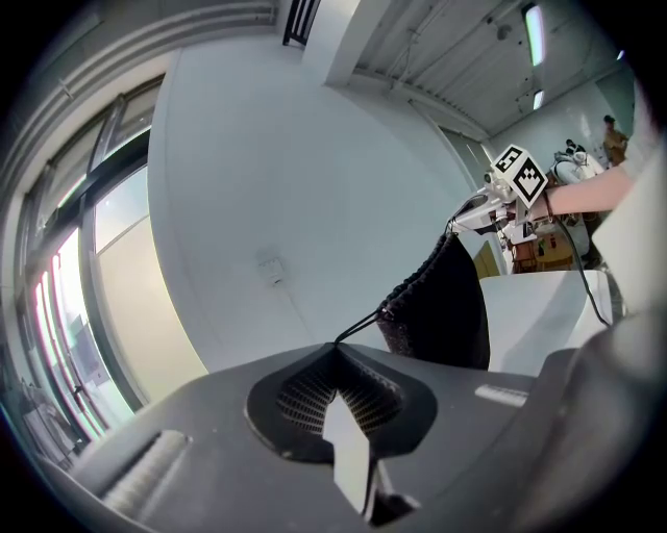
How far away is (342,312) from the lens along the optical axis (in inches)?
23.15

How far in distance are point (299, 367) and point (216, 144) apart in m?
0.903

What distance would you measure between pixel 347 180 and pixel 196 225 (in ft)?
2.162

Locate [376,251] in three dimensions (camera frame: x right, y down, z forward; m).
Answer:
(0.191, -0.059, 0.674)

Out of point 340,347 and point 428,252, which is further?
point 428,252

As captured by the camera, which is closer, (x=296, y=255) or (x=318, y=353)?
(x=318, y=353)

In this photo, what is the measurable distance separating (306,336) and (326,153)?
2.683 feet

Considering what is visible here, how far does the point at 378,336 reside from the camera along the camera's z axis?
61.3 cm

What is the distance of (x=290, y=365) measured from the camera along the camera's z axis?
0.238 feet

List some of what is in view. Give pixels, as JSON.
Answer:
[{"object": "bag", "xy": [443, 303]}, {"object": "thin cord", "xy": [359, 325]}]

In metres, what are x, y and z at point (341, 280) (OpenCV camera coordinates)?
(0.031, 0.062, 0.607)

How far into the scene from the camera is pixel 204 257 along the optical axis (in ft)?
1.500

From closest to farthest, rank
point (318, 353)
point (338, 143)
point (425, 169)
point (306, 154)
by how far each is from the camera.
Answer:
point (318, 353) → point (306, 154) → point (338, 143) → point (425, 169)

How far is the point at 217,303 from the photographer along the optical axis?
0.452 meters

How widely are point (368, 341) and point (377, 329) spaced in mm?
65

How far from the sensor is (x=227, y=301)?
1.530 feet

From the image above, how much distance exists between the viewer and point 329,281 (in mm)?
592

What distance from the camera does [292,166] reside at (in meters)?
0.607
